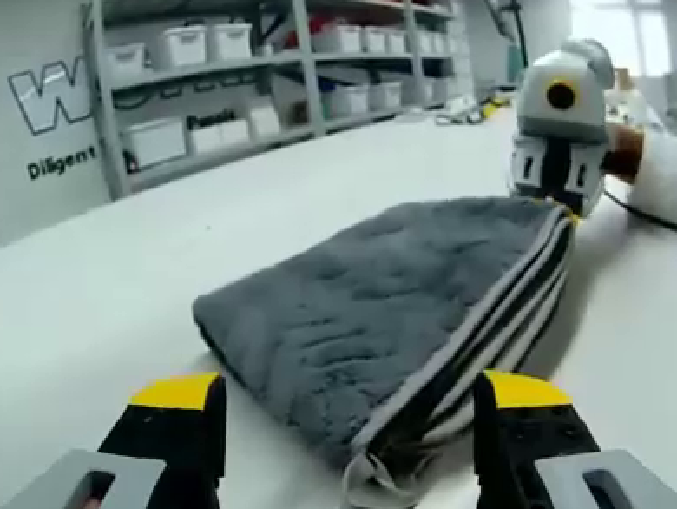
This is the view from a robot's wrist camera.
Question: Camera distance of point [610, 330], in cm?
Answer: Roughly 17.8 cm

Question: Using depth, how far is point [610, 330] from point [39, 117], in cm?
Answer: Roughly 286.3 cm

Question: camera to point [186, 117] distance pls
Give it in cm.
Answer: Roughly 258.2 cm

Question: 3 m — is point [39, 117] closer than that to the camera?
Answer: Yes

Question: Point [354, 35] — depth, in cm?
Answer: Roughly 283.2 cm

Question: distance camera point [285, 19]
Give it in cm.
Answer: Roughly 289.4 cm

